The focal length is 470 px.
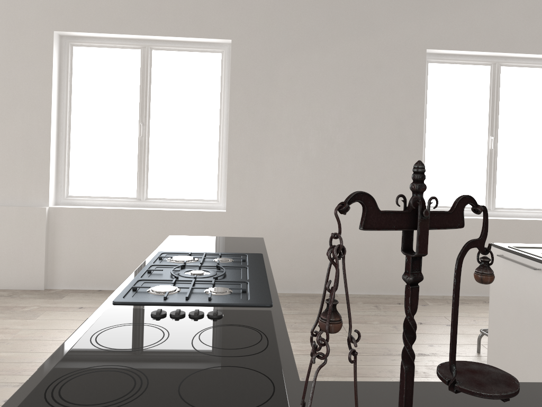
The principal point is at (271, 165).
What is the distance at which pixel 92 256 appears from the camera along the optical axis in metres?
4.75

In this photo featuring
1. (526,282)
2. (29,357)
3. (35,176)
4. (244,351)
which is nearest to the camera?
(244,351)

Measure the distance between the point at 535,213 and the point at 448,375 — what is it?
5022 mm

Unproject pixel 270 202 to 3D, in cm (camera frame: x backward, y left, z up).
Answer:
(-486, 1, -38)

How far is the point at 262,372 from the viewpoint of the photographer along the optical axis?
40.8 inches

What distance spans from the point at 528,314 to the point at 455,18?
3394 millimetres

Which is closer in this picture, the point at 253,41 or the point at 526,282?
the point at 526,282

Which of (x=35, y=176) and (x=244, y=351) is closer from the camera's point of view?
(x=244, y=351)

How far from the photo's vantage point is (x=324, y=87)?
4.87 m

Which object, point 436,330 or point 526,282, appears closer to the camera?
point 526,282

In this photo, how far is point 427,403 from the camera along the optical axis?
940 millimetres

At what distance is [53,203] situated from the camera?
15.9 feet

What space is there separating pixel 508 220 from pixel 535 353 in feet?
9.11

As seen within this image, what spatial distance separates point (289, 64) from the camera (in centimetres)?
485

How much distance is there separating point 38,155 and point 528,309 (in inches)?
174

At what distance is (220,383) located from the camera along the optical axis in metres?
0.98

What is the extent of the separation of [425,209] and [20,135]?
15.8ft

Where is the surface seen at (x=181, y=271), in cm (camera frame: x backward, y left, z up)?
(-195, 37, -44)

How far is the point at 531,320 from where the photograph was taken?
2550 millimetres

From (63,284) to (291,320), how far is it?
2.40m

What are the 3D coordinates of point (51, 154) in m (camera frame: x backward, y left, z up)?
(-4.75, 2.23, 0.12)

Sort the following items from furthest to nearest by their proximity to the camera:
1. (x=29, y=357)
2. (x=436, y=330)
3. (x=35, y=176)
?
(x=35, y=176) > (x=436, y=330) > (x=29, y=357)

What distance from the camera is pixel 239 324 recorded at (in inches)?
52.4
